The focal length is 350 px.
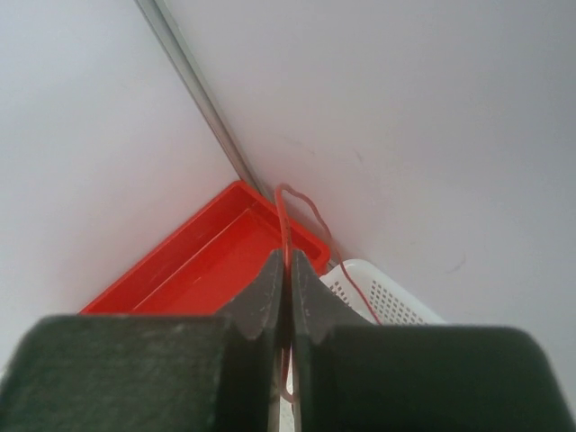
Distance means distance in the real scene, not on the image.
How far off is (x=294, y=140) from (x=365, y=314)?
12.48 inches

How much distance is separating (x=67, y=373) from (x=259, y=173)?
0.684m

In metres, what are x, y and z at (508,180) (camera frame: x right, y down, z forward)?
(0.138, -0.025, 0.218)

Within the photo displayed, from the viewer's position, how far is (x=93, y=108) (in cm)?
52.5

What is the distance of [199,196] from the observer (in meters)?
0.725

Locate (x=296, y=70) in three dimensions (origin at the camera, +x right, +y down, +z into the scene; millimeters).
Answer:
(7, -141, 329)

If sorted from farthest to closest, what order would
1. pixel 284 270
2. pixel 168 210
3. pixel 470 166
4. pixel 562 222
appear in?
1. pixel 168 210
2. pixel 470 166
3. pixel 562 222
4. pixel 284 270

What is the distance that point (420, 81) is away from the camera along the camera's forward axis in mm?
221

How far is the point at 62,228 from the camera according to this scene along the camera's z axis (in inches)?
23.05

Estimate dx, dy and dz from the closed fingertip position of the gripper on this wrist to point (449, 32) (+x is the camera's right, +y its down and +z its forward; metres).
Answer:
(0.086, -0.117, 0.034)

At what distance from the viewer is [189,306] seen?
696mm

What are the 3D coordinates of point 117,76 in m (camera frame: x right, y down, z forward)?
(-0.258, -0.215, 0.522)

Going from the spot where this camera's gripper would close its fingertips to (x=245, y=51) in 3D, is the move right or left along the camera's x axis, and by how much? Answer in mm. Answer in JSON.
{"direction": "left", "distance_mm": 47}

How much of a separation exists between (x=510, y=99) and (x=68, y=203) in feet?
2.027

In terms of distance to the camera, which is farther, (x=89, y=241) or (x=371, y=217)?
(x=89, y=241)

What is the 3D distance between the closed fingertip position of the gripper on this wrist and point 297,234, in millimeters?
498

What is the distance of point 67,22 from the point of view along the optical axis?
45.6cm

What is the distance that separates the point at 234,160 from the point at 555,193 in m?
0.593

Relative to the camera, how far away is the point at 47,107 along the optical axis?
48.9 centimetres

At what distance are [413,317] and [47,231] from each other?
0.588 meters

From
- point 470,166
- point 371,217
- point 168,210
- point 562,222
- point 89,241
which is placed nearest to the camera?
point 562,222

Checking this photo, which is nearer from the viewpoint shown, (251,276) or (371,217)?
(371,217)

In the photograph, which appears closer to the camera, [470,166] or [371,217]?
[470,166]

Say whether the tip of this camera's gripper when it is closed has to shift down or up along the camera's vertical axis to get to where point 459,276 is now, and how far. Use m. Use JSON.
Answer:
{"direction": "down", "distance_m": 0.038}

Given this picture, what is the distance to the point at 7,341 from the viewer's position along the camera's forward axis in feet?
2.052

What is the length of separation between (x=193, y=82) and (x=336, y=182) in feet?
1.045

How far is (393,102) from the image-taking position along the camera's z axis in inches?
10.00
